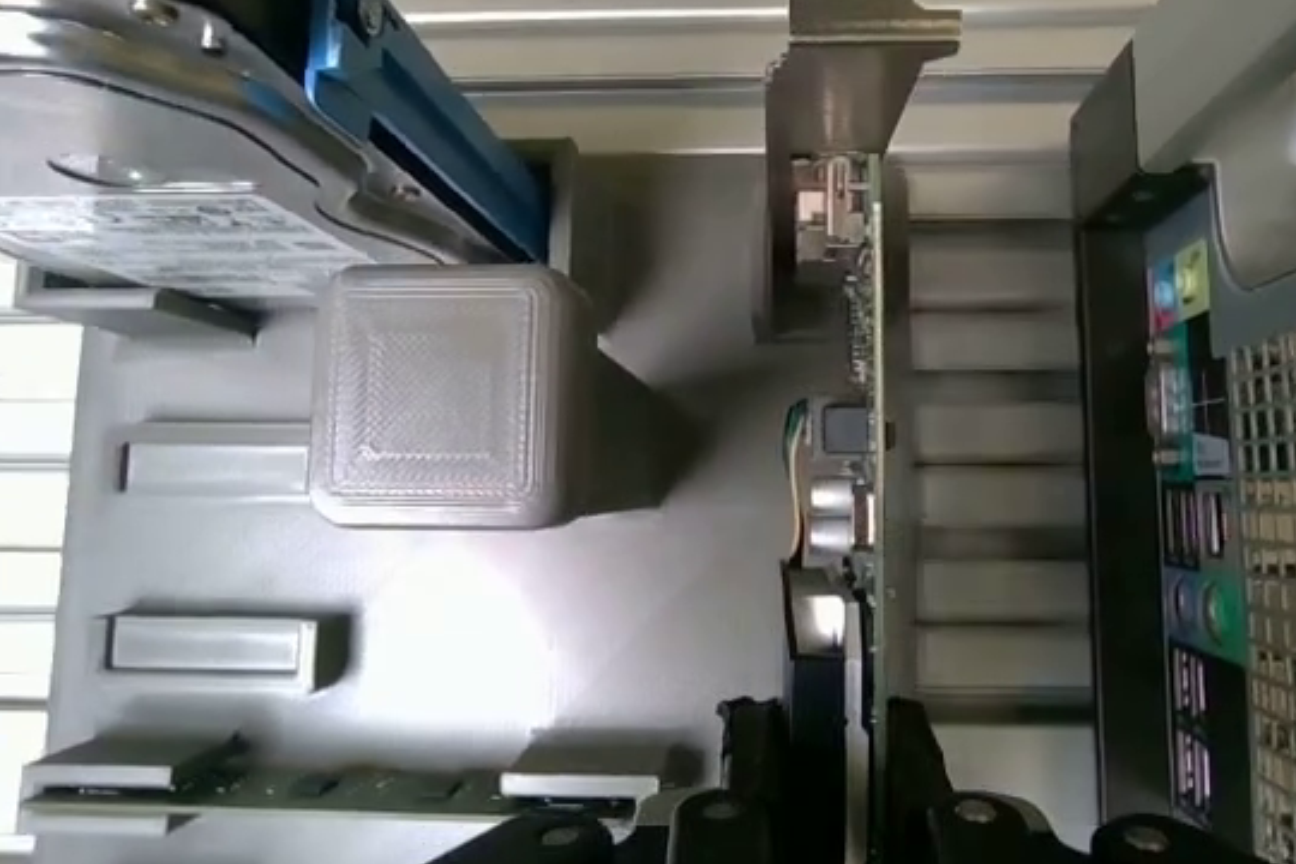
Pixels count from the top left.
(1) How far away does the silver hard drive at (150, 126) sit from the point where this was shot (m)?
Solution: 0.118 m
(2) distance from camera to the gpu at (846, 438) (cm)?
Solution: 14.4 cm
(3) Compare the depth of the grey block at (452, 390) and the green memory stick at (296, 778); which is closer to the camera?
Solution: the grey block
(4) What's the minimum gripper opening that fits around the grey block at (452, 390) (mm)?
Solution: 30 mm
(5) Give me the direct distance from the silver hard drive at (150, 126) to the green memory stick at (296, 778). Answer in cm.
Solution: 16.7 cm
